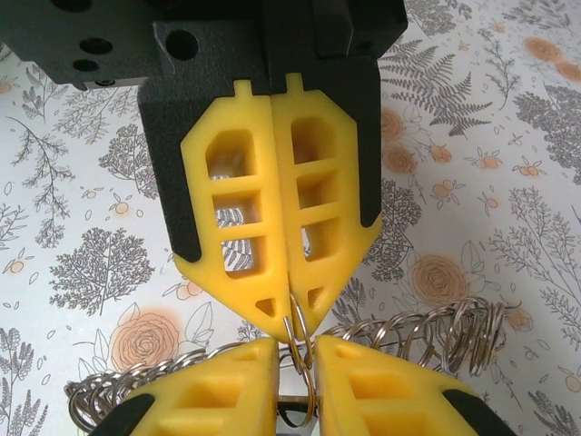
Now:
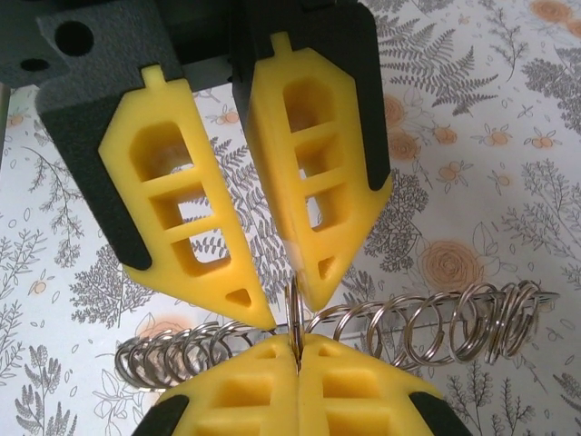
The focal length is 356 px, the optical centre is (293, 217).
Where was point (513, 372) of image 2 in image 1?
[491, 387]
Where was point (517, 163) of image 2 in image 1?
[506, 188]
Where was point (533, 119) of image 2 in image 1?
[521, 148]
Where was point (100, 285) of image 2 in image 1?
[83, 270]
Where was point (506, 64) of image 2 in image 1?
[499, 94]
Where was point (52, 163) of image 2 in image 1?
[40, 137]
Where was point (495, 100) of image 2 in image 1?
[488, 126]
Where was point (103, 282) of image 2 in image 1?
[87, 267]
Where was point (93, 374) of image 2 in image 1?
[68, 363]
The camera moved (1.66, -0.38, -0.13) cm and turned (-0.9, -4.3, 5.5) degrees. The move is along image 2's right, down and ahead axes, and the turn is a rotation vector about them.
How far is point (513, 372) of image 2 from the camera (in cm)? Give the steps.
Match in image 1: (491, 387)
Lens distortion: small
Without the rotation = (491, 387) rotated by (0.9, 4.3, -5.5) degrees = (542, 366)
Parallax in x = 542 - 513 = 29 px
Pixels from centre = 542 - 293 = 249 px
Depth = (focal length · move right - pixels from centre · move ahead) / parallax = (356 · 1.66 - 249 · (-0.13)) / 29 = (590.96 - (-32.37)) / 29 = 623.33 / 29 = 21.5 cm
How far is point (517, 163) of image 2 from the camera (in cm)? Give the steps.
Match in image 1: (506, 188)
Lens distortion: small
Without the rotation = (506, 188) rotated by (0.9, 4.3, -5.5) degrees = (540, 158)
Parallax in x = 540 - 517 = 23 px
Pixels from centre = 540 - 293 = 247 px
Depth = (focal length · move right - pixels from centre · move ahead) / parallax = (356 · 1.66 - 247 · (-0.13)) / 23 = (590.96 - (-32.11)) / 23 = 623.07 / 23 = 27.1 cm
